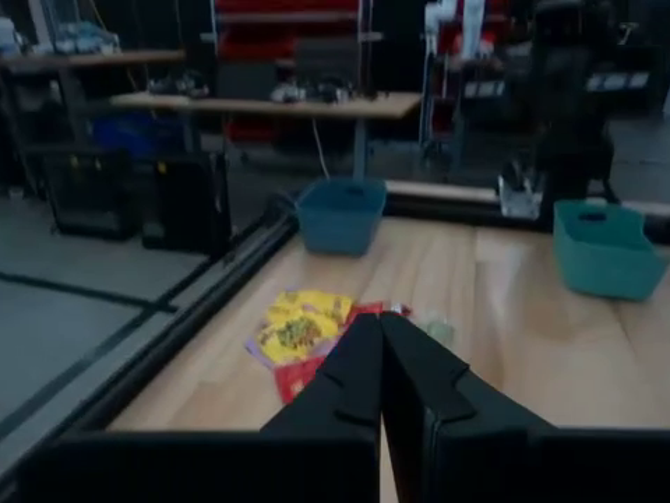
Euclidean distance the surface at (286,363) to the surface at (198,169) - 7.0 feet.
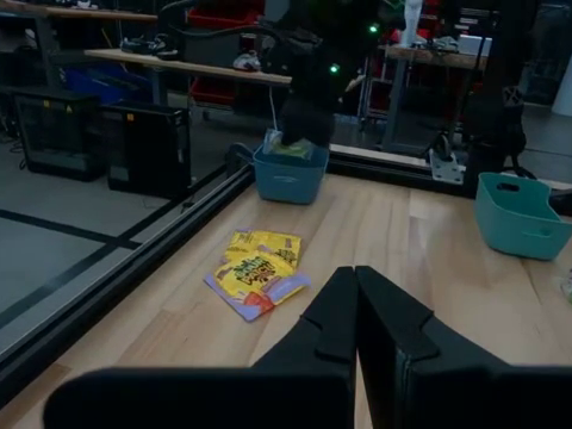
Euclidean distance the surface at (157,309) to the surface at (252,200) - 0.8 feet.
